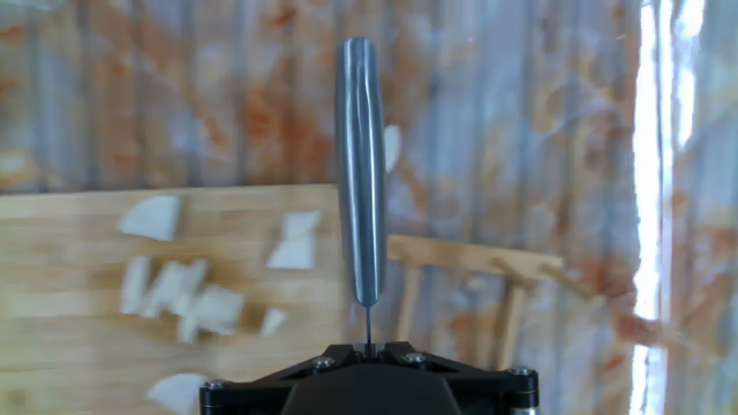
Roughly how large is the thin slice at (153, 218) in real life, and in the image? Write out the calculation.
True span ≈ 4.3 cm
Edges: (121, 218), (178, 218)
Span in pixels = 178 − 121 = 57 px
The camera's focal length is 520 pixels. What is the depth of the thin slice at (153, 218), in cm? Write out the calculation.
Depth = focal length × true span / span in pixels = 520 × 4.3 / 57 = 39.2 cm
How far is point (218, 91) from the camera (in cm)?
42.8
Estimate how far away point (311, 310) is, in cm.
43.8
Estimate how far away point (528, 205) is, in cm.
46.0
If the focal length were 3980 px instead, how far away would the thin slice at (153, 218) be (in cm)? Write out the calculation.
Depth = focal length × true span / span in pixels = 3980 × 4.3 / 57 = 300.2 cm
